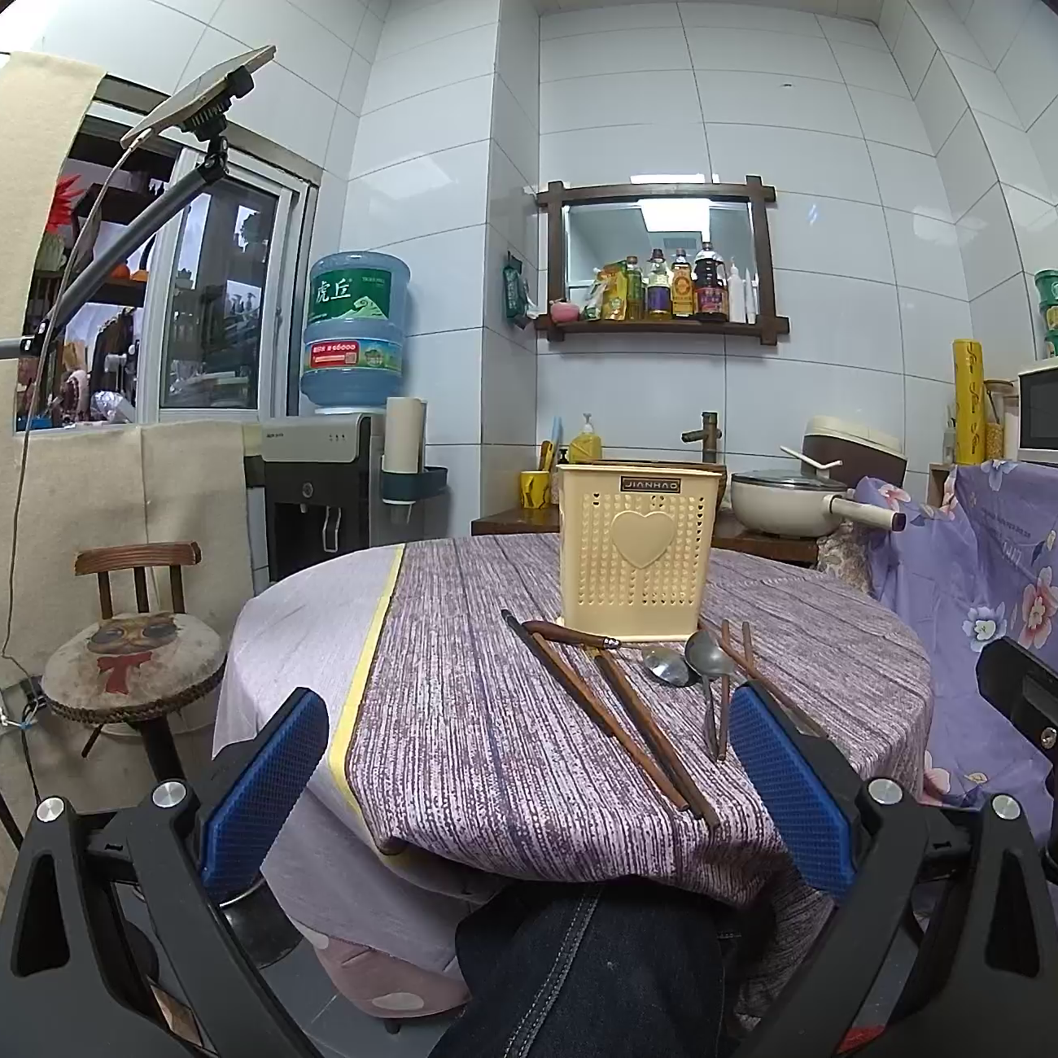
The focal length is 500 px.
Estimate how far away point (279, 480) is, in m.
1.09
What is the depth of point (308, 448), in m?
1.04
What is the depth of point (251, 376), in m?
1.12
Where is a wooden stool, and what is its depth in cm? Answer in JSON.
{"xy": [140, 666], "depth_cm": 51.8}
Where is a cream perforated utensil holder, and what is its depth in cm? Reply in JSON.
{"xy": [637, 526], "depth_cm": 41.9}
